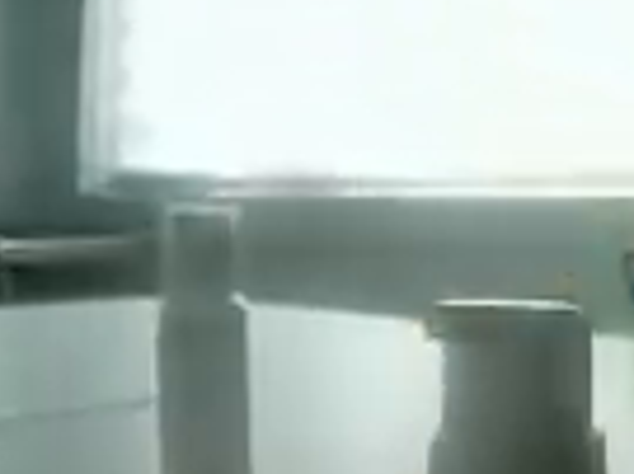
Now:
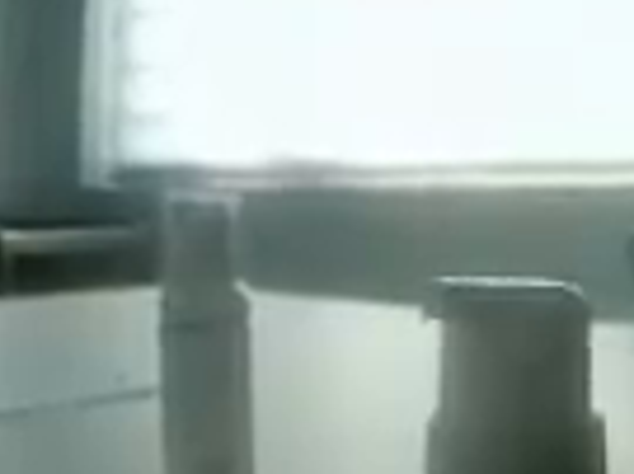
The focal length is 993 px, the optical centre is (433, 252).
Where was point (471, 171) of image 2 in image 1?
[468, 183]
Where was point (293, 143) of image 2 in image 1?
[290, 153]
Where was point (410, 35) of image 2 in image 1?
[408, 47]
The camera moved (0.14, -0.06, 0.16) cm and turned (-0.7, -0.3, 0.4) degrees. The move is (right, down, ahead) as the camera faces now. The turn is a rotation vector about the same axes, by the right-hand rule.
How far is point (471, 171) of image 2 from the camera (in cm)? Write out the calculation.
In image 1: (468, 183)
Lens distortion: small
With the camera's turn undone = (468, 183) rotated by (0.7, 0.3, -0.4) degrees = (473, 171)
Parallax in x = 473 - 471 = 2 px, too small to triangulate
Depth by eye ≈ 164.8 cm
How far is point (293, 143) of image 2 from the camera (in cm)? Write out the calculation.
In image 1: (290, 153)
Lens distortion: small
With the camera's turn undone = (290, 153) rotated by (0.7, 0.3, -0.4) degrees = (294, 142)
Parallax in x = 294 - 293 = 1 px, too small to triangulate
Depth by eye ≈ 194.7 cm
